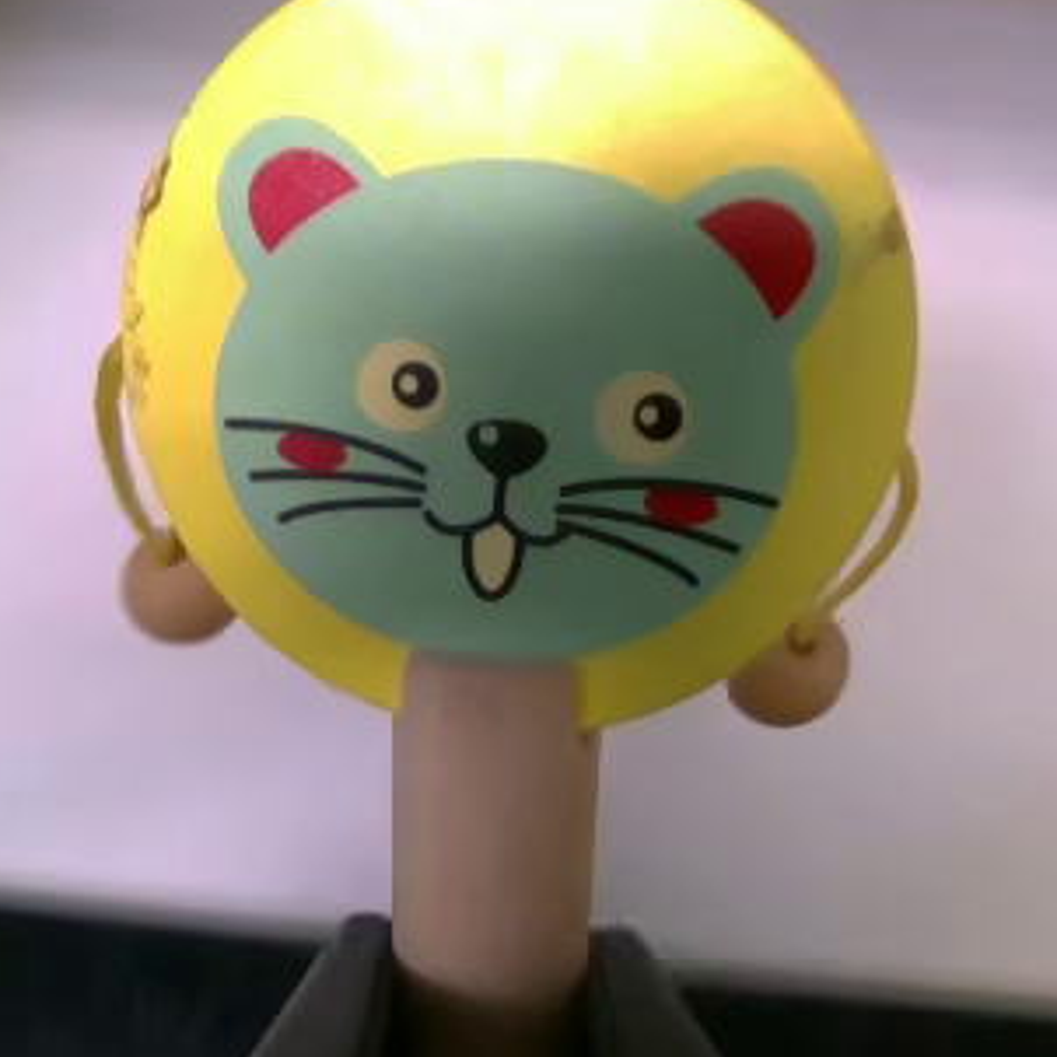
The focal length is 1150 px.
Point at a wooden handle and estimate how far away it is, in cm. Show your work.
Location: (491, 750)
Opposite edges: (393, 932), (586, 932)
Span in the image = 586 - 393 = 193 px
True span ~ 1.4 cm
Depth = focal length * true span / span in the image = 1150 * 1.4 / 193 = 8.3 cm
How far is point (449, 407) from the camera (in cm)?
7.4
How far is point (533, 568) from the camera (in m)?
0.08
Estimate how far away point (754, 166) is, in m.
0.07
